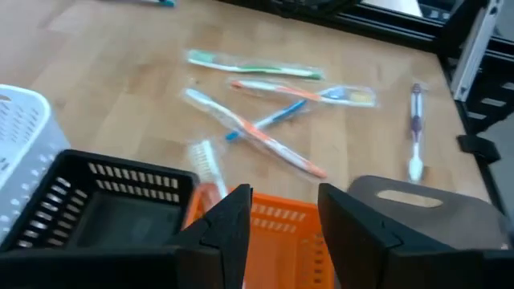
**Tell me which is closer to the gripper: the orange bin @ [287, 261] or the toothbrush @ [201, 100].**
orange bin

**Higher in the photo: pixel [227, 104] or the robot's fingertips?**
pixel [227, 104]

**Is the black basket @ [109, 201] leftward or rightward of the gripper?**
left

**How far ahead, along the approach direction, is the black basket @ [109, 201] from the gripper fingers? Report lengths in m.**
0.110

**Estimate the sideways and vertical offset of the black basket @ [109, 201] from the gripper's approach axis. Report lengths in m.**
left 0.148; down 0.073

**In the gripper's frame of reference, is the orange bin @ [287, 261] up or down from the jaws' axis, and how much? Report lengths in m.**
down 0.124

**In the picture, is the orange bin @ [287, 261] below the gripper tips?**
yes

